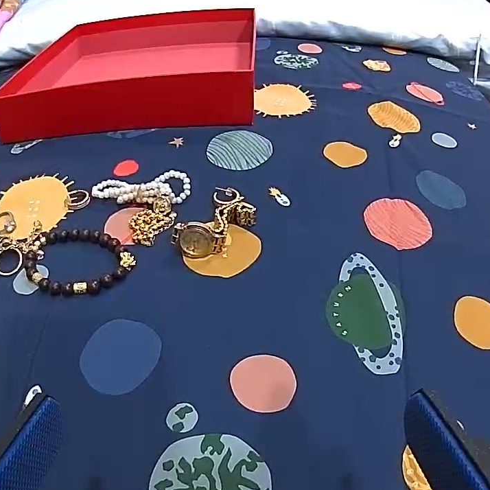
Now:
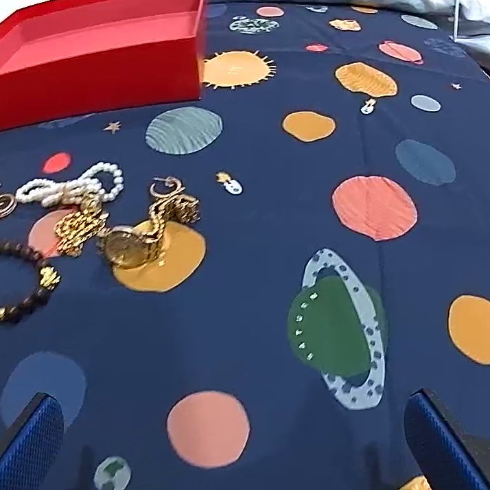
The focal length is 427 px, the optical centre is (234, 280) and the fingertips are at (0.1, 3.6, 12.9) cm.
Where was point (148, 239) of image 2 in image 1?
[216, 234]
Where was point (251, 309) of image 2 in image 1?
[298, 295]
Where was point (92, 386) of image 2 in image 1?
[165, 348]
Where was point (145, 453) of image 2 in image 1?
[210, 401]
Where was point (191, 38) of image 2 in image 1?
[249, 72]
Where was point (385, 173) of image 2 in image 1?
[407, 197]
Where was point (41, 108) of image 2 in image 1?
[109, 119]
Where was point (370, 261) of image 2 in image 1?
[392, 265]
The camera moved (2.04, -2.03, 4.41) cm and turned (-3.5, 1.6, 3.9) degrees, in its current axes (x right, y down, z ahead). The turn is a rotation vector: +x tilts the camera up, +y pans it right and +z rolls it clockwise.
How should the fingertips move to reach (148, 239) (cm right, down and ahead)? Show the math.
In image 1: (216, 234)
Lens distortion: small
Corrected for the turn = (216, 234) rotated by (3.5, -1.6, -3.9) degrees = (200, 209)
Shift in x = 200 - 148 = 52 px
Pixels from centre = 200 - 234 = -34 px
Depth = (focal length * move right - pixels from centre * move ahead) / shift = (427 * 2.04 - (-34) * 4.41) / 52 = (871.08 - (-149.94)) / 52 = 1021.02 / 52 = 19.6 cm
Right of the camera = (x - centre x) * depth / focal length = (148 - 234) * 19.6 / 427 = -3.9 cm
Down from the camera = (y - centre y) * depth / focal length = (239 - 280) * 19.6 / 427 = -1.9 cm
Offset = (right, down, depth) - fingertips = (-3.9, -1.9, 19.6) - (0.1, 3.6, 12.9) = (-4.0, -5.5, 6.7) cm
Between the fingers? no
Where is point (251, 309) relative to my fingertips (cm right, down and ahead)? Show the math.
In image 1: (298, 295)
Lens distortion: small
Corrected for the turn = (298, 295) rotated by (3.5, -1.6, -3.9) degrees = (286, 265)
Shift in y = 265 - 309 = -44 px
Pixels from centre = 265 - 280 = -15 px
Depth = (focal length * move down - pixels from centre * move ahead) / shift = (427 * (-2.03) - (-15) * 4.41) / (-44) = (-866.81 - (-66.15)) / (-44) = -800.66 / (-44) = 18.2 cm
Right of the camera = (x - centre x) * depth / focal length = (251 - 234) * 18.2 / 427 = 0.7 cm
Down from the camera = (y - centre y) * depth / focal length = (309 - 280) * 18.2 / 427 = 1.2 cm
Offset = (right, down, depth) - fingertips = (0.7, 1.2, 18.2) - (0.1, 3.6, 12.9) = (0.6, -2.4, 5.3) cm
Between the fingers? no
